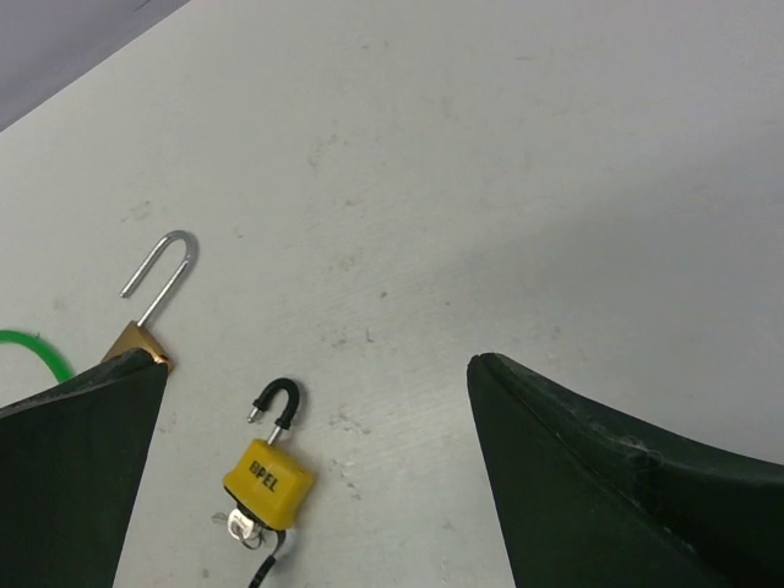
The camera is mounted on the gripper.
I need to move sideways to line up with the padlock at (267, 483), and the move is 31 millimeters to the left.
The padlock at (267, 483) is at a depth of 321 millimeters.
